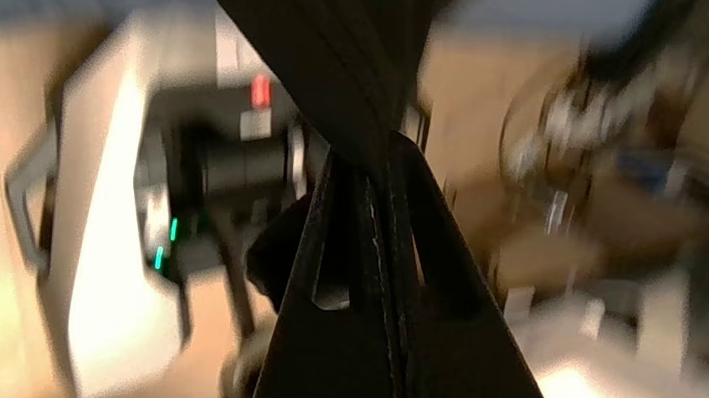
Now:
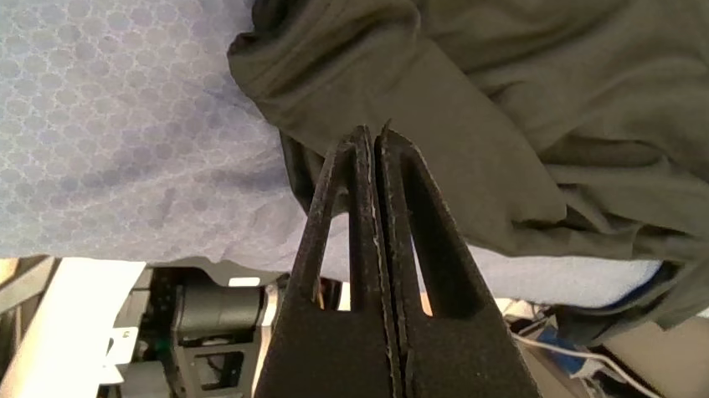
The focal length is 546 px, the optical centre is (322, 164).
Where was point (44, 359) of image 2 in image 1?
[80, 233]
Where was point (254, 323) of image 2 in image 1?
[284, 176]
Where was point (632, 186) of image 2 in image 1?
out of view
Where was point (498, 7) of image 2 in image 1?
out of view
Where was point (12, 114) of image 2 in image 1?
out of view
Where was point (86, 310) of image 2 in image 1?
[104, 180]
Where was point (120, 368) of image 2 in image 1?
[164, 245]
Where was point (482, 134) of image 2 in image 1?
out of view
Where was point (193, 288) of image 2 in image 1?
[212, 149]
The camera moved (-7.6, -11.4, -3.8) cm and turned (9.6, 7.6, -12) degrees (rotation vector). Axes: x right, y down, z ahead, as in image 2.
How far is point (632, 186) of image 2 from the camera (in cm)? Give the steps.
In image 1: out of view, so can't triangulate
Estimated depth ~ 32.3 cm
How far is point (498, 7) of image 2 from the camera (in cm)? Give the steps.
In image 1: out of view, so can't triangulate
Estimated depth ~ 23.8 cm
